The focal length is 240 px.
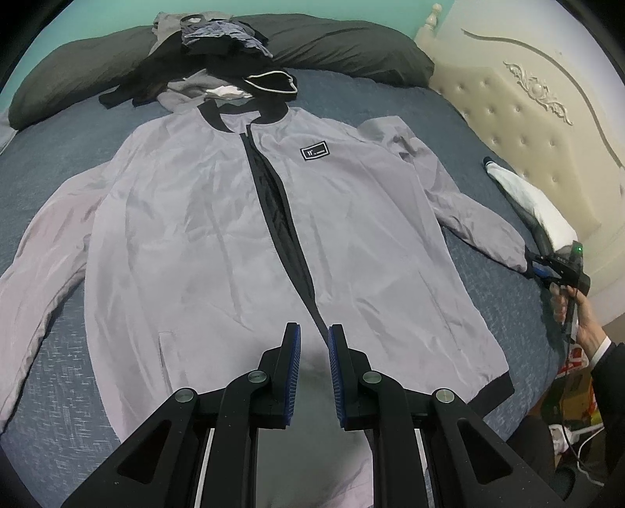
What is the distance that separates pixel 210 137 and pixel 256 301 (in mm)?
295

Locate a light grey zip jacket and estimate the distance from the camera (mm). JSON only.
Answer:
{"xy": [203, 234], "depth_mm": 251}

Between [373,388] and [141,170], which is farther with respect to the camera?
[141,170]

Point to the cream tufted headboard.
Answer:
(519,129)

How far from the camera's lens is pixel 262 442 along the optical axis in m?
0.173

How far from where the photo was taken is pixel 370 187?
34.8 centimetres

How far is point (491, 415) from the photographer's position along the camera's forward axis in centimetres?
22.2

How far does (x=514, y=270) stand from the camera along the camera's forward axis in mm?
388

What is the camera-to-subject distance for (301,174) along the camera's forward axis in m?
0.338

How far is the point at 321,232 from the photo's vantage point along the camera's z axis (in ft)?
0.971

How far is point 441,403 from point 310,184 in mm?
317

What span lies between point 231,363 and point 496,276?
45.7 centimetres

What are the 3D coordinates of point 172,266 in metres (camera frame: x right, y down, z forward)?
(-0.148, 0.000, 0.222)

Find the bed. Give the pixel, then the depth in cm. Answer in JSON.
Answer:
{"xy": [468, 129], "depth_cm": 74.5}

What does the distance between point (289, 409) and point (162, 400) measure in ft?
0.584

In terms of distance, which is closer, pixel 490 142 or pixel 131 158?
pixel 131 158

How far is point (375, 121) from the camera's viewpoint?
0.382 m

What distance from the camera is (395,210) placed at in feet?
1.117

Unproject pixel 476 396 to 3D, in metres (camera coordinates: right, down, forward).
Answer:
(0.211, 0.169, 0.225)
